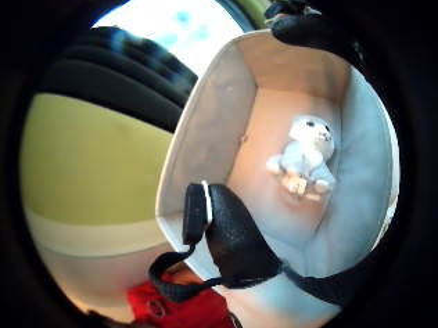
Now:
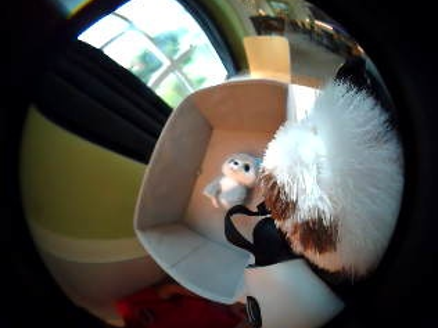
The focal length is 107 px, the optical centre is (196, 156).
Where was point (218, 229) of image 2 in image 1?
[263, 218]
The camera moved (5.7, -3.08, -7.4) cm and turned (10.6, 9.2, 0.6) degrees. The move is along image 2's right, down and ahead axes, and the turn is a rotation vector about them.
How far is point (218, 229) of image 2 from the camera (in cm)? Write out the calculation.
Match in image 1: (263, 218)
Lens distortion: too large to triangulate
Estimated depth ≈ 25.1 cm
